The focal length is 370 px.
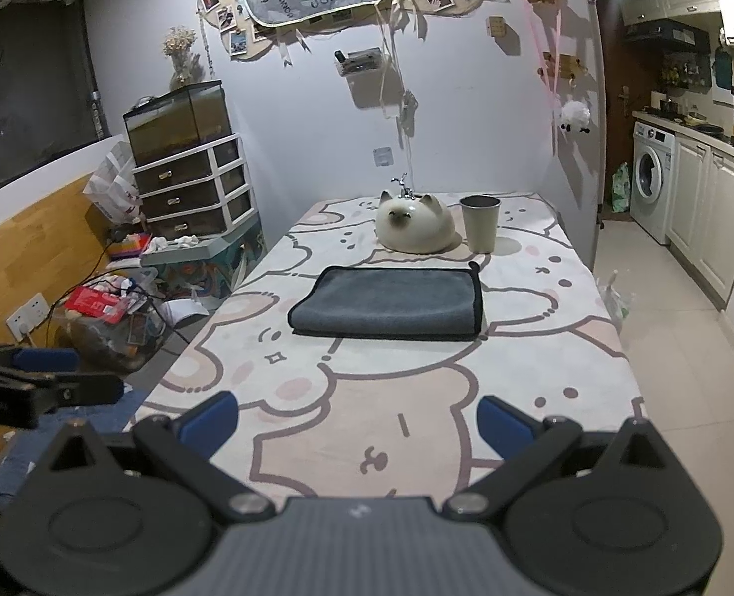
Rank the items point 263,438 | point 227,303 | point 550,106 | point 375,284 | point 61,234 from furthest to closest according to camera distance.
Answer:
point 61,234, point 550,106, point 227,303, point 375,284, point 263,438

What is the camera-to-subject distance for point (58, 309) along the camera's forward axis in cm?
83.1

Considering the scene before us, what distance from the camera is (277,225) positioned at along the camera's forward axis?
1.292 m

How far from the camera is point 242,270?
1181 millimetres

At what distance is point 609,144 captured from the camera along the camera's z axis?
2.401 m

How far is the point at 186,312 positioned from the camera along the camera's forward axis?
1.069 metres

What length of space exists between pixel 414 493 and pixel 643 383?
1384mm

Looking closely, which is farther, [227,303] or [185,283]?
[185,283]

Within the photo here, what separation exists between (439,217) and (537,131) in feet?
1.647

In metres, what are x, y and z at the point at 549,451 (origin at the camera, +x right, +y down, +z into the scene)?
(0.041, 0.034, 0.070)

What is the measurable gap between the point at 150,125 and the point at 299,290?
2.646 ft

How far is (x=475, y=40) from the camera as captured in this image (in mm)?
807

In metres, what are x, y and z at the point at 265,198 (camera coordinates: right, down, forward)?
(-0.354, -0.354, 1.241)

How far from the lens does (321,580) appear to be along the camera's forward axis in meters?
0.038

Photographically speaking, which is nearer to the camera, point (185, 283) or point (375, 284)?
point (375, 284)

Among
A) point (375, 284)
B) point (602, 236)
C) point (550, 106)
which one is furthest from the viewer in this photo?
point (602, 236)

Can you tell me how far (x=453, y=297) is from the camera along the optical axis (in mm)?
589

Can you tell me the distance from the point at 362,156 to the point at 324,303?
65.1 centimetres

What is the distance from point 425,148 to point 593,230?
1.967ft

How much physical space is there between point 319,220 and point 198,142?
44.5 cm

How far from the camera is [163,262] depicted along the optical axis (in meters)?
1.083

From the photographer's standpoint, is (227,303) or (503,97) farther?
(503,97)

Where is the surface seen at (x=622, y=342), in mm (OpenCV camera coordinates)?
(1169, 188, 1391)
